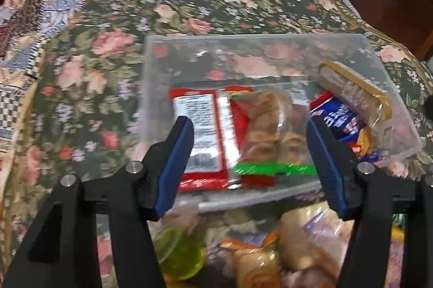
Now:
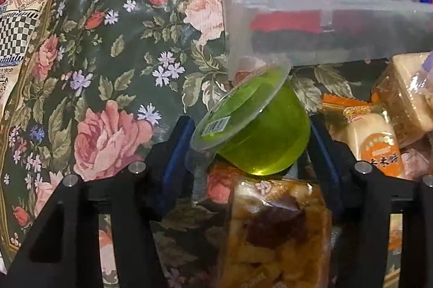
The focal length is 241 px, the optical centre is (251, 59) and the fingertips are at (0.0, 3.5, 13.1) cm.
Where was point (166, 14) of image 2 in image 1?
[117, 157]
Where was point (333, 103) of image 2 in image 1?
[230, 244]
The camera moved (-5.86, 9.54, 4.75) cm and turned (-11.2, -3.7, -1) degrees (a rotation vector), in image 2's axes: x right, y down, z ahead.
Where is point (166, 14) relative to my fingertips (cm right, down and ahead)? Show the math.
Match in image 1: (117, 157)
Lens distortion: too large to triangulate
Estimated depth ≈ 18.4 cm
Right of the camera ≈ -6.9 cm
Down from the camera ≈ -3.7 cm
Offset = (right, down, depth) − fingertips = (-6.9, -3.7, 18.4) − (0.0, 3.5, 13.1) = (-6.9, -7.2, 5.3) cm
Between the fingers? no
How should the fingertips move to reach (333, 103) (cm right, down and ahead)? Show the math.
Match in image 1: (230, 244)
Lens distortion: too large to triangulate
Estimated depth ≈ 13.6 cm
Right of the camera ≈ 4.9 cm
Down from the camera ≈ 2.6 cm
Offset = (right, down, depth) − fingertips = (4.9, 2.6, 13.6) − (0.0, 3.5, 13.1) = (4.9, -0.9, 0.5) cm
Between the fingers? maybe
